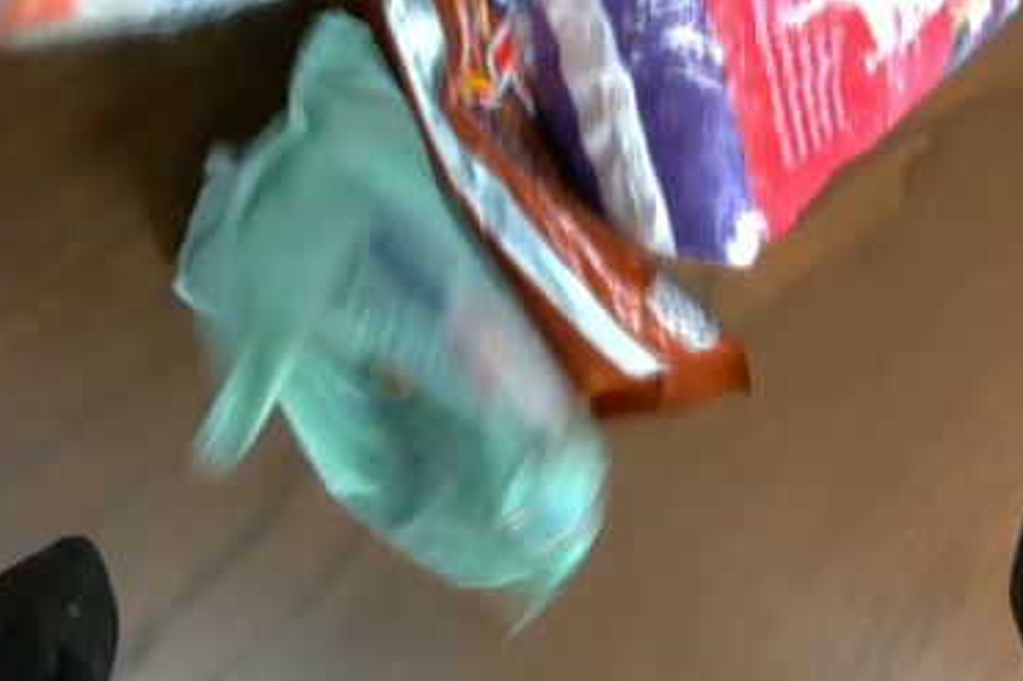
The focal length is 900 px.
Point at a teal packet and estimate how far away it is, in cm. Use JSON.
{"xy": [365, 329], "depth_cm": 14.8}
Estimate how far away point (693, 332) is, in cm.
19.3
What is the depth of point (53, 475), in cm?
16.3
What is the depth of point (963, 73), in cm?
32.3
